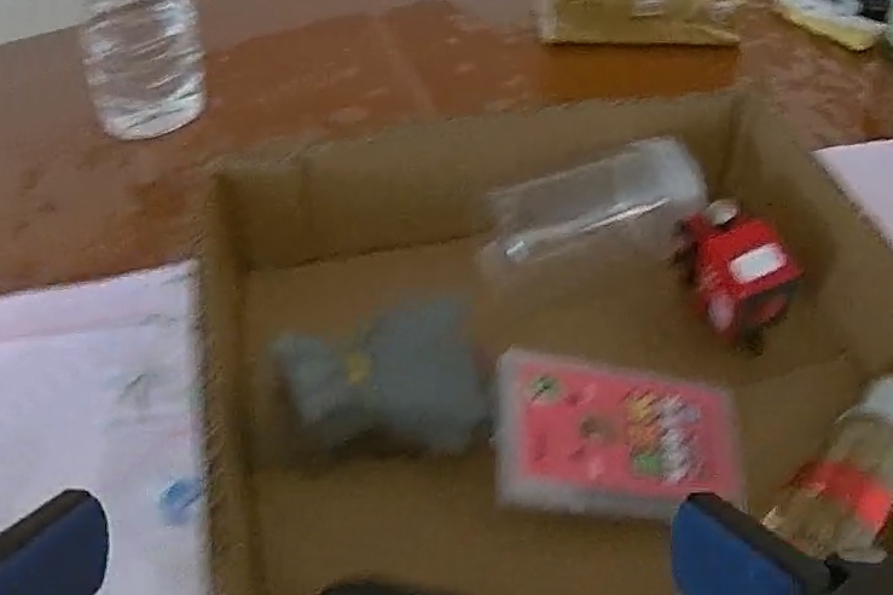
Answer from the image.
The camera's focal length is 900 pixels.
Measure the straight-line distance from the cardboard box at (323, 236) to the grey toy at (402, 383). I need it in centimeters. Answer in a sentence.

As the crow flies, the cardboard box at (323, 236) to the grey toy at (402, 383) is 11.3 centimetres.

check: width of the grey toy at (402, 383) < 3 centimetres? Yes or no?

no

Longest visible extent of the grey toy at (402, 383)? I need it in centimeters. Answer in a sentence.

In real life, the grey toy at (402, 383) is about 6.5 centimetres long.

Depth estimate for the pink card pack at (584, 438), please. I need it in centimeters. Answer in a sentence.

Judging by eye, the pink card pack at (584, 438) is 28.7 centimetres from the camera.

